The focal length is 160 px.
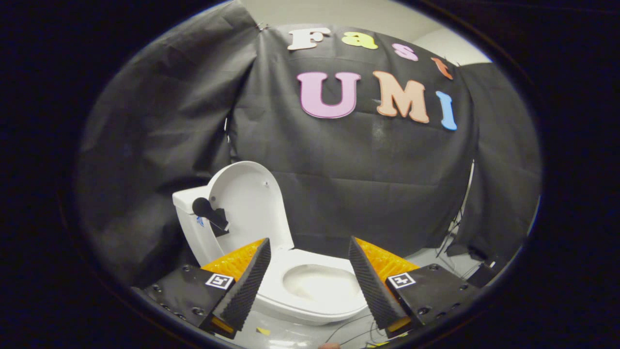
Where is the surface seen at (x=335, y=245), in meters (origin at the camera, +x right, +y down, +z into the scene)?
(0.122, 0.416, 0.820)

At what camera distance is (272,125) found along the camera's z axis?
2.330ft

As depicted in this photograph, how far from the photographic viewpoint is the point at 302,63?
24.82 inches

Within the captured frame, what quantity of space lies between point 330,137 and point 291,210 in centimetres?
44.8

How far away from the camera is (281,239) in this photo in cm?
63.1

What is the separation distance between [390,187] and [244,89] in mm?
966

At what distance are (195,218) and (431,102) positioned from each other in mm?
1211

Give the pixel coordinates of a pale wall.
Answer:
(338, 12)

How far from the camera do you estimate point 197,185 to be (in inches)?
21.52

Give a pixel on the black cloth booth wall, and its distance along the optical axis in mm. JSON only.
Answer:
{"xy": [368, 184], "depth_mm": 746}

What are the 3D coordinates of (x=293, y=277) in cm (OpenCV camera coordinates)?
(-7.6, 42.3, 49.8)

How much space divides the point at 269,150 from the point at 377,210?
0.644 metres

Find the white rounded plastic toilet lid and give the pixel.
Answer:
[249,203]

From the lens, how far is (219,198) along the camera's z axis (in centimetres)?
37.3

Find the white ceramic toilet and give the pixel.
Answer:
(310, 302)

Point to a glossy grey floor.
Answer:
(300, 334)

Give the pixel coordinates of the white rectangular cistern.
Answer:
(186, 206)

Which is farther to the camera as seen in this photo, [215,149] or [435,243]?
[435,243]

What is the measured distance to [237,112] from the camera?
0.665 metres

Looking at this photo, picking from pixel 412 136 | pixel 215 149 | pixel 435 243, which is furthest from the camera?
pixel 435 243

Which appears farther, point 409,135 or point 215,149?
point 409,135

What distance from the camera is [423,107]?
2.072 ft

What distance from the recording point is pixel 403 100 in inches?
25.03
